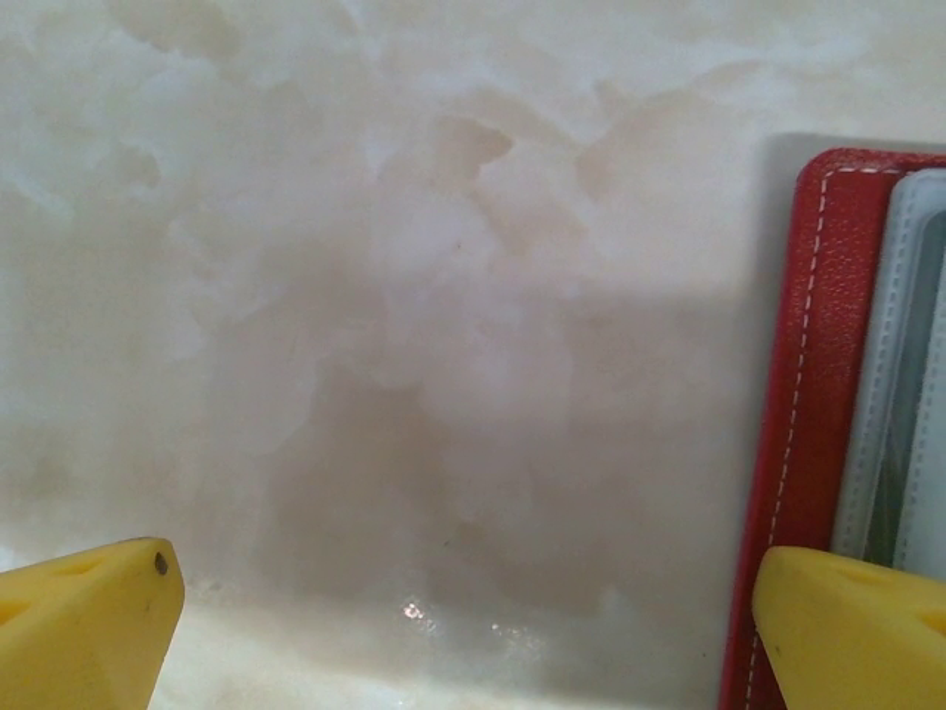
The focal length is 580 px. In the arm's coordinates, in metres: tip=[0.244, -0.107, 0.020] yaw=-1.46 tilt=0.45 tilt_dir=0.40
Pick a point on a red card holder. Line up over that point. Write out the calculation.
Red card holder: pixel (843, 191)
Spot straight below the gripper: (477, 546)
Error right in the picture ≈ 0.058 m
Error up in the picture ≈ 0.061 m
Picture right, in the arm's axes = (cos(yaw), sin(yaw)) = (cos(-1.46), sin(-1.46)) = (0.111, -0.994)
Picture up, in the arm's axes = (-sin(yaw), cos(yaw)) = (0.994, 0.111)
Move = error right * picture right + error up * picture up = 0.058 * (0.111, -0.994) + 0.061 * (0.994, 0.111) = (0.067, -0.051) m
Goal = tip + move = (0.244, -0.107) + (0.067, -0.051) = (0.311, -0.158) m
Distance to move = sqrt(0.067^2 + (-0.051)^2) = 0.084 m
Lined up to begin with (within 0.02 m)? 0.084 >= 0.02, so no
